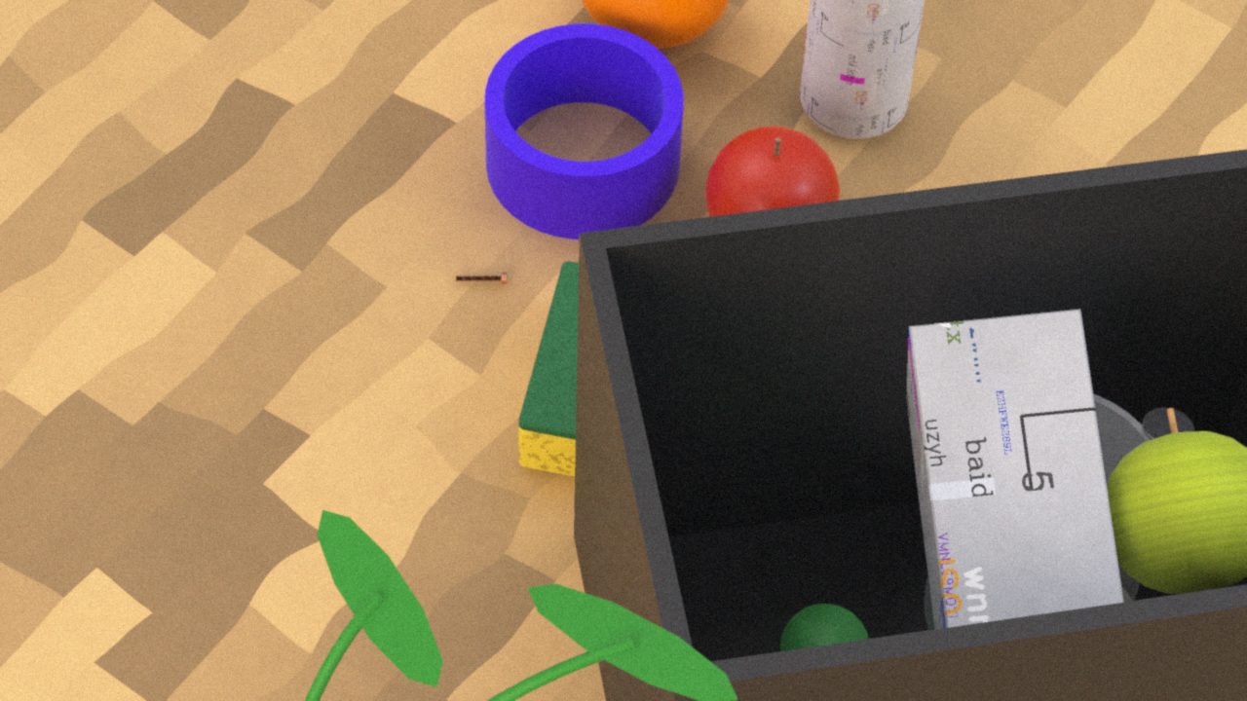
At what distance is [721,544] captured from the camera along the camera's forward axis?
1.32 metres

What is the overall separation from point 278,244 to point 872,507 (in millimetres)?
309

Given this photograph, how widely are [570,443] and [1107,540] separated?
11.43 inches

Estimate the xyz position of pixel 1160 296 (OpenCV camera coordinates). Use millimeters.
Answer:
(221, -22, 1233)

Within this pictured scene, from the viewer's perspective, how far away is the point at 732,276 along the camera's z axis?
1.17 meters

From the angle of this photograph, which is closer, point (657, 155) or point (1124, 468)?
point (1124, 468)

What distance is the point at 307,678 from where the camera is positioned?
4.194ft

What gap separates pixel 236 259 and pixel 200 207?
36 mm

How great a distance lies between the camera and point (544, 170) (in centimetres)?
138.1

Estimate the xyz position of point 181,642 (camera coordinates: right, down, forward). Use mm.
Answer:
(-190, 125, 1287)

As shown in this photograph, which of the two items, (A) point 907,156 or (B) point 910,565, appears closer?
(B) point 910,565

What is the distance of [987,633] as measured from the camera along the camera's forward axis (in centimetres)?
104.6

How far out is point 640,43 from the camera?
1426mm

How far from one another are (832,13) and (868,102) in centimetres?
6.0

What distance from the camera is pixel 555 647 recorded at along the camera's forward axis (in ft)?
4.23

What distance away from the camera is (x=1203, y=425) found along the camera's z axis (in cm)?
132.3

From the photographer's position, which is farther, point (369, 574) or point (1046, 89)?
point (1046, 89)
